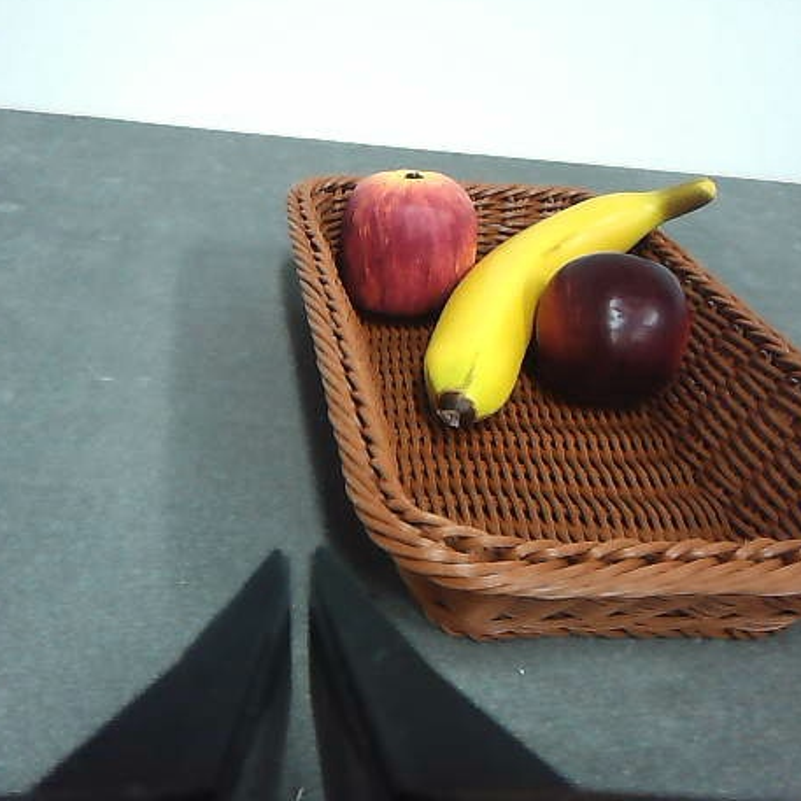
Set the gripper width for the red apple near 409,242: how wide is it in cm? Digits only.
6.5

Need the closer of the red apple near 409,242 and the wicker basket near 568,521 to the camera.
wicker basket

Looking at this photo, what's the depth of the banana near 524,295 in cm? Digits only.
36.4

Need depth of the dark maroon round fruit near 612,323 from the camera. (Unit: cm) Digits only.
33.2

